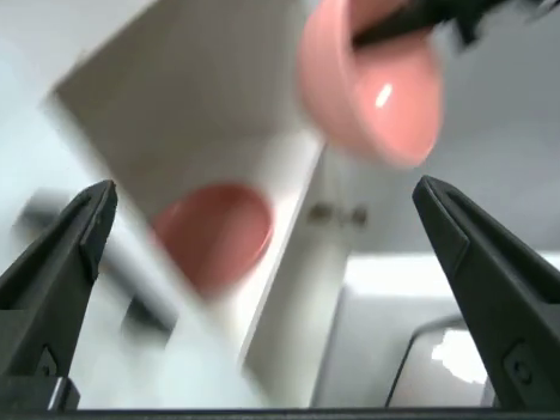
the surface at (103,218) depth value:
4.2 inches
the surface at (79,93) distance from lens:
24.4 inches
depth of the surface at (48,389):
2.3 inches
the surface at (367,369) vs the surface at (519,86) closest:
the surface at (519,86)
